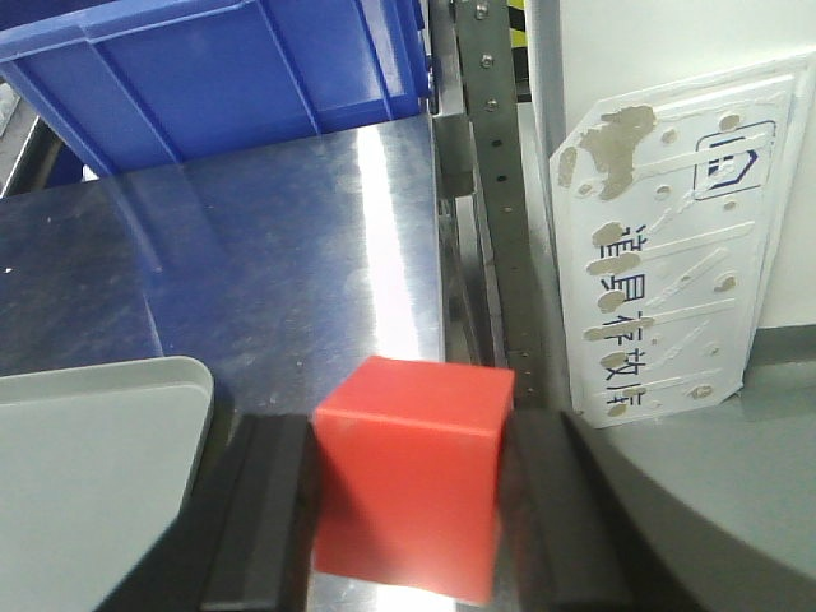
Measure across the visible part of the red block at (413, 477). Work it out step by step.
True size ≈ 3.0 cm
Endpoints: (321, 468), (497, 486)
Size in the image = sqrt((497 - 321)^2 + (486 - 468)^2) = 177 px
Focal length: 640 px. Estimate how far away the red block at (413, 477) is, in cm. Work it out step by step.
Depth = focal length * true size / size in the image = 640 * 3.0 / 177 = 10.8 cm
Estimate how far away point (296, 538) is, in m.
0.086
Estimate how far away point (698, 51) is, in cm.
72.3
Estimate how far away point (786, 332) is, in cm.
107.3
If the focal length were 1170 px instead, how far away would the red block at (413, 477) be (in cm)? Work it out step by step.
Depth = focal length * true size / size in the image = 1170 * 3.0 / 177 = 19.8 cm
